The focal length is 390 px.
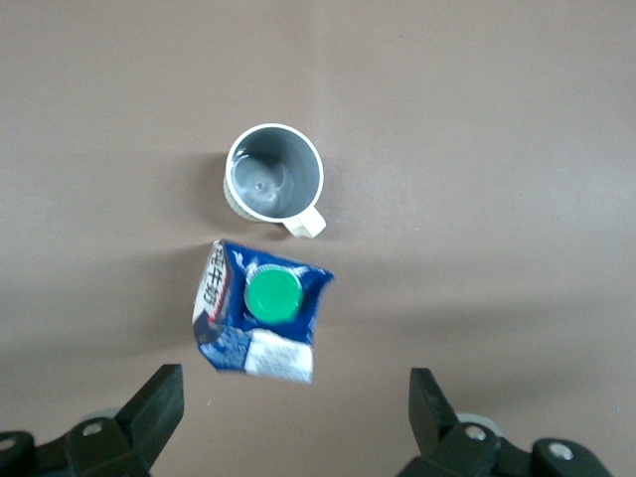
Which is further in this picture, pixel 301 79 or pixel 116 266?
pixel 301 79

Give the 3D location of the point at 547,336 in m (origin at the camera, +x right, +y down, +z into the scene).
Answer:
(0.316, 0.131, 0.534)

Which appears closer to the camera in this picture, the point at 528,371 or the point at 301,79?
the point at 301,79

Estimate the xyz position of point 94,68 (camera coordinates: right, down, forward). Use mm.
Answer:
(-217, -168, 366)

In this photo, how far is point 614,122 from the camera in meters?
0.567

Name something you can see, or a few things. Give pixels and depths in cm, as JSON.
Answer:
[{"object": "milk", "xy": [264, 312], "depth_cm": 20.5}]

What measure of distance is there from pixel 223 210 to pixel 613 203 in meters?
0.563

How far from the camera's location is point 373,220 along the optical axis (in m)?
0.453

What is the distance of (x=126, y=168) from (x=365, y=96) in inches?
10.66

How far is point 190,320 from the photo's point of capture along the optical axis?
0.395 meters

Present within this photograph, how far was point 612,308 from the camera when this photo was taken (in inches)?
22.41

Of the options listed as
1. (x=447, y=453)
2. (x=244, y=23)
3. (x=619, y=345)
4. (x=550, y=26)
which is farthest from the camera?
(x=619, y=345)

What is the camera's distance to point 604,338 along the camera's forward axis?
1.855ft

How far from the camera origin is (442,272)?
482 millimetres

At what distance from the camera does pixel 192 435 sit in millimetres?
397

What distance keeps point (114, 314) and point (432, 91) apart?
438mm

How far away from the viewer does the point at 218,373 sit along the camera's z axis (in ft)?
1.322

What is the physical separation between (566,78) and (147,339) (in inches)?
24.99
